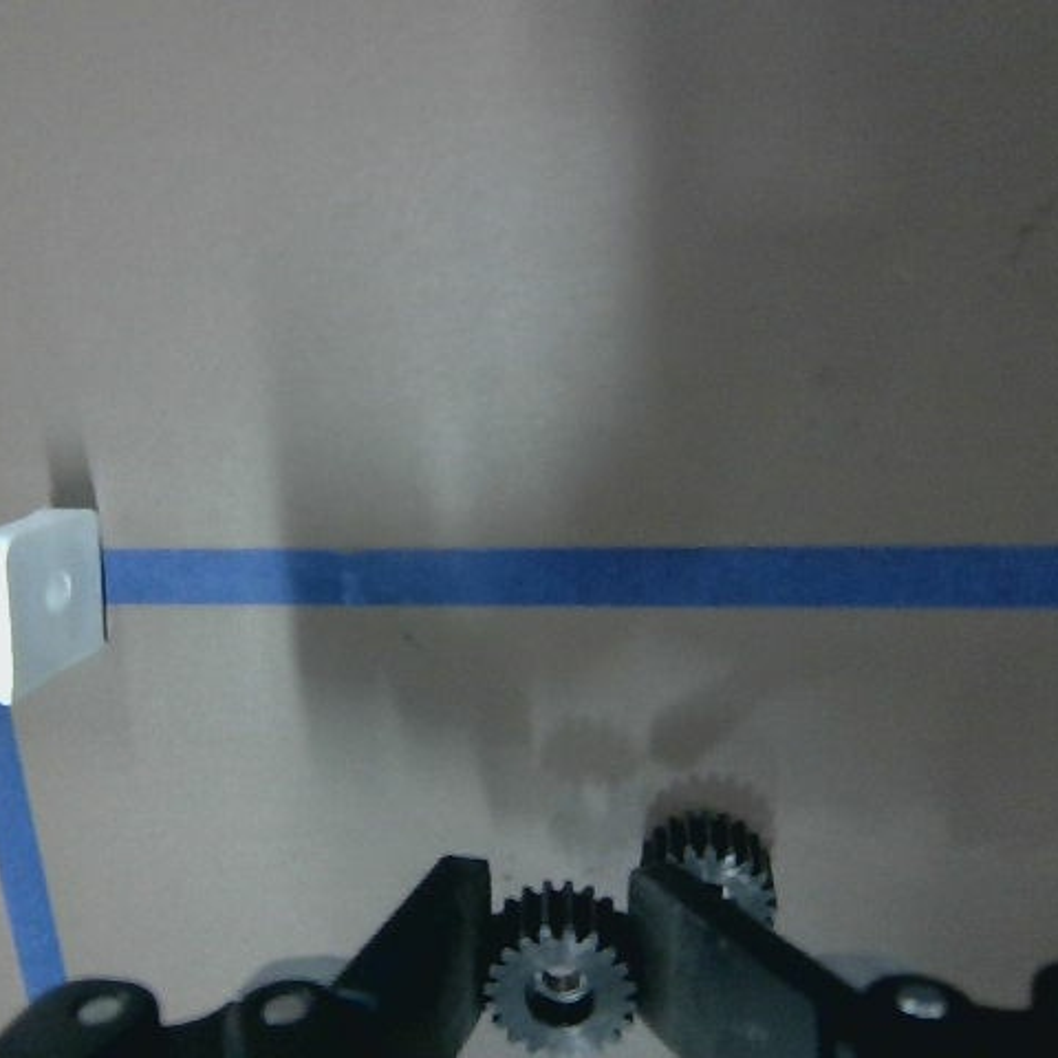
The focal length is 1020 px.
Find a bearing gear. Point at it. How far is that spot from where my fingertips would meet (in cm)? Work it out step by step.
Where the fingertips would meet: at (554, 899), depth ≈ 16.0 cm
Bearing gear: at (706, 843), depth ≈ 16.5 cm
Forward = object depth - fingertip depth = 16.5 - 16.0 = 0.5 cm
Right of the fingertips ≈ 2.5 cm
Down from the fingertips ≈ -0.7 cm
Total distance = √(forward² + right² + down²) = √(0.5² + 2.5² + (-0.7)²) = 2.6 cm
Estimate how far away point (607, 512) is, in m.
0.16
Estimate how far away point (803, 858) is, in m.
0.17
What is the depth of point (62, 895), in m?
0.20
